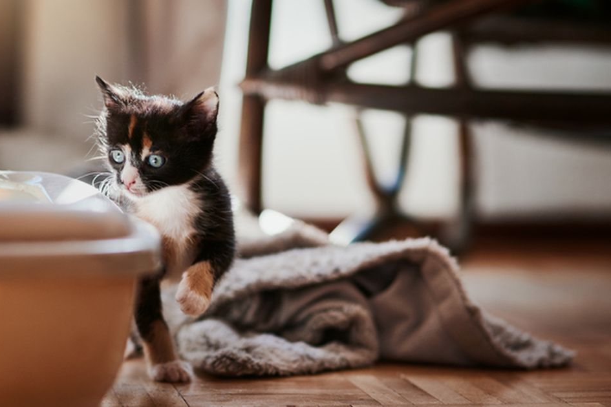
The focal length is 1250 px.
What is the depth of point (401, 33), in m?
0.915
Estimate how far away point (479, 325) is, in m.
0.788
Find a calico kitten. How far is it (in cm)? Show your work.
Pixel: (170, 202)
Edges: (158, 97), (189, 379)
Span in the image = √((189 − 158)² + (379 − 97)²) = 284 px
Physical span ≈ 17.0 cm
Depth = focal length × physical span ÷ span in the image = 1250 × 17.0 ÷ 284 = 74.8 cm
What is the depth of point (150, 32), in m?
1.079
